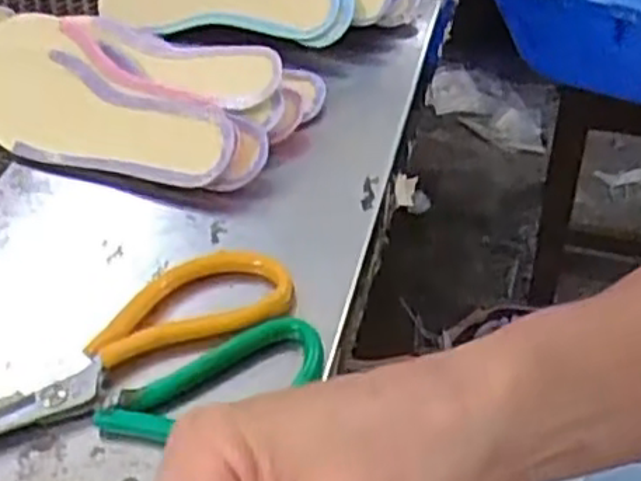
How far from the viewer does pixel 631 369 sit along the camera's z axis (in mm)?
268

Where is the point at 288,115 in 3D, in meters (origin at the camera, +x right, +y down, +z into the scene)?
(-0.019, -0.076, 0.513)

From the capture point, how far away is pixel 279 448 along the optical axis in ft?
0.70

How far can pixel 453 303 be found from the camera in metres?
1.31

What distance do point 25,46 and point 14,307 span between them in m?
0.19

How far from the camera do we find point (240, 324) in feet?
1.40

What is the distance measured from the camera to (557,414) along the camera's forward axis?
0.819ft

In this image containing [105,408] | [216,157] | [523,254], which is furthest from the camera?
[523,254]

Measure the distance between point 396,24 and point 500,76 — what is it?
3.710 ft

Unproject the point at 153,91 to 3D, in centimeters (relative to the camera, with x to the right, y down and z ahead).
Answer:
(-9.8, -8.9, 51.0)

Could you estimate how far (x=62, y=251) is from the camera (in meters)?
0.48

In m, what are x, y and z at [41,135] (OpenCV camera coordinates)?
(-0.169, -0.065, 0.531)

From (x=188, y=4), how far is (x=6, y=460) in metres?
0.39

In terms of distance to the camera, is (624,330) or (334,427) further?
(624,330)

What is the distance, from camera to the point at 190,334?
0.42 m

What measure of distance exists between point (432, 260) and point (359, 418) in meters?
1.16

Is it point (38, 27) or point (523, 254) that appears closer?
point (38, 27)

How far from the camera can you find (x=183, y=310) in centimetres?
43.6

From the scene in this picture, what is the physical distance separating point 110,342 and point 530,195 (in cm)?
113.2

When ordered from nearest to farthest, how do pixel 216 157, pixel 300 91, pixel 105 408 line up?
pixel 105 408, pixel 216 157, pixel 300 91

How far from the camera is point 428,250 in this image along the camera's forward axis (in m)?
1.38

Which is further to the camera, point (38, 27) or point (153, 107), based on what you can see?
point (38, 27)

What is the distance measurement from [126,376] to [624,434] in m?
0.25
